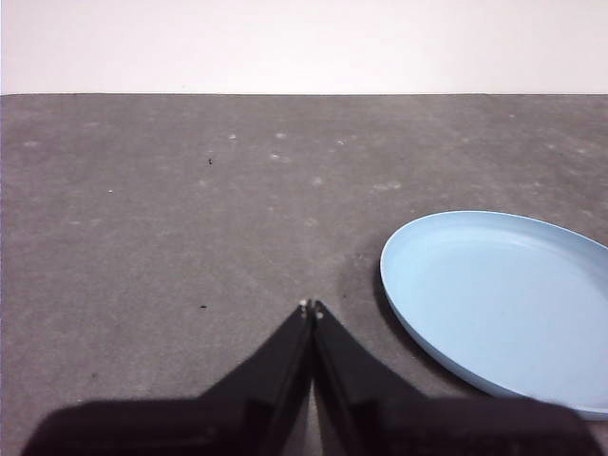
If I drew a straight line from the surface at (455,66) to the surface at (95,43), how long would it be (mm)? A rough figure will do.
620
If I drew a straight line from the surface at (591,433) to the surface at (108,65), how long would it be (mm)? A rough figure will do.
796
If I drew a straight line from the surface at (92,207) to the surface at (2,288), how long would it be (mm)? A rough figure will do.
119
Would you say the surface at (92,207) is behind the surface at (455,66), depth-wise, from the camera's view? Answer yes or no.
No.
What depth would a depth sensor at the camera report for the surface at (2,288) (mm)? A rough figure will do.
306
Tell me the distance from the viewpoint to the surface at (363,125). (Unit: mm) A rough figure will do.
650
